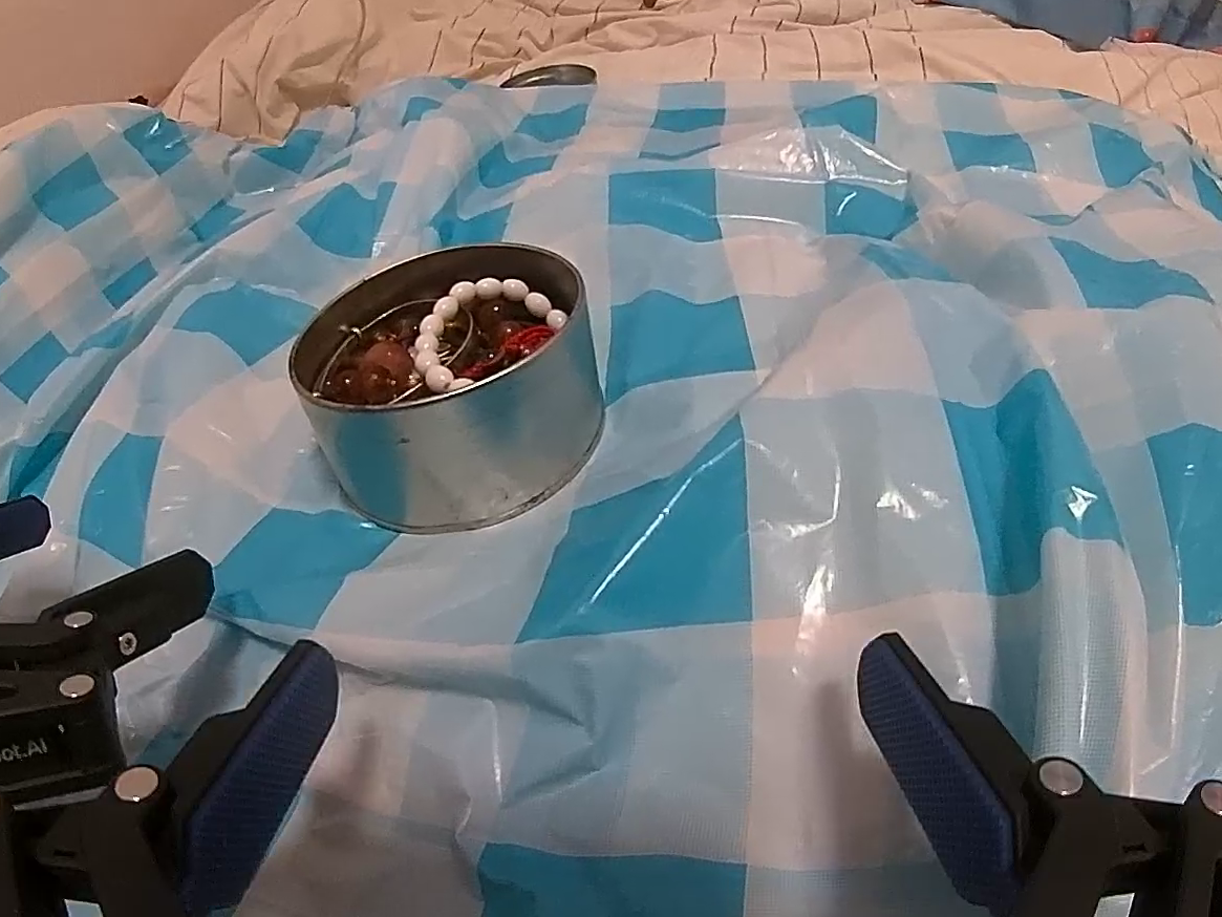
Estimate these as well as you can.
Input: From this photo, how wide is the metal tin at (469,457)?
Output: Close to 8.5cm.
